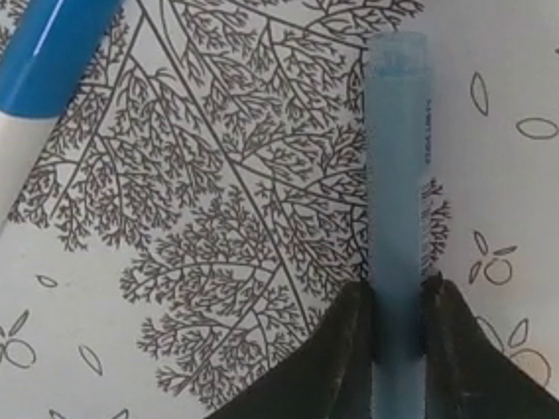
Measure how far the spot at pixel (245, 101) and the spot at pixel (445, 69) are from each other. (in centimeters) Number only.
3.6
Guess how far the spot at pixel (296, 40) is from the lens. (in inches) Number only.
5.3
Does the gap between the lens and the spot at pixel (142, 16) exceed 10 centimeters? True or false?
True.
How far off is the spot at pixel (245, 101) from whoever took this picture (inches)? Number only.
5.5
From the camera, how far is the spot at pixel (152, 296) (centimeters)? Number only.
16.0
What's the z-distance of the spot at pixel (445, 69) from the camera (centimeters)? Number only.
13.1
